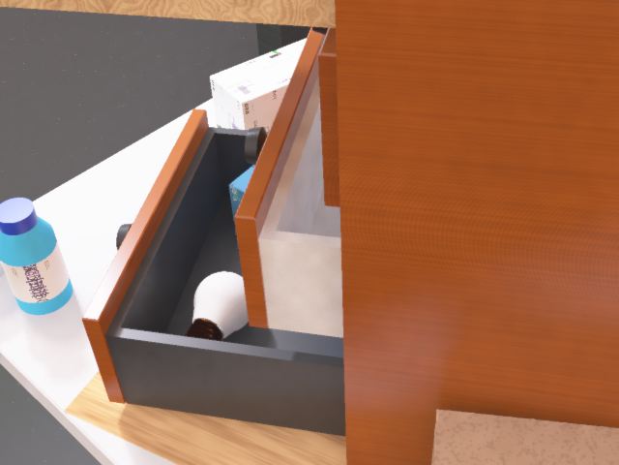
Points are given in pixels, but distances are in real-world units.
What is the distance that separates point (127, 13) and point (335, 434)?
331 millimetres

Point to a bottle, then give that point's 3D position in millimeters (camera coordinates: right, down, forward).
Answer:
[32,259], at (-218, 21, 667)

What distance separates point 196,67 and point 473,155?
198.5 centimetres

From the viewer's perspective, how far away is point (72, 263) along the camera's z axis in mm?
751

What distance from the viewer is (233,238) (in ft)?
2.446

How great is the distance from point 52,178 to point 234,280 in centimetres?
143.3

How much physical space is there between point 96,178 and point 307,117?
34.5 cm

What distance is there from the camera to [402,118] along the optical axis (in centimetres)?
38.4

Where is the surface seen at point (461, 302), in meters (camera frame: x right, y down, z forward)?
(0.082, 0.038, 0.456)

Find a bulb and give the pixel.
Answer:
(219, 307)

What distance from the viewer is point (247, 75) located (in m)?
0.830

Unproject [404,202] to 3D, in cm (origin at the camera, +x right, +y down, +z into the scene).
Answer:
(4.7, -1.4, 41.7)

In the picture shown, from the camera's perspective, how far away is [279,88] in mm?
812

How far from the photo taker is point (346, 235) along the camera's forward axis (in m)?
0.440

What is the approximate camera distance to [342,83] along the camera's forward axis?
37.8cm

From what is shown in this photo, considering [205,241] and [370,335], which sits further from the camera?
[205,241]

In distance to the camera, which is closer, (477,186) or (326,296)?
(477,186)

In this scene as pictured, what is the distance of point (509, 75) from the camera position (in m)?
0.358

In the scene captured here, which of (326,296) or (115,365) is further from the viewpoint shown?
(115,365)
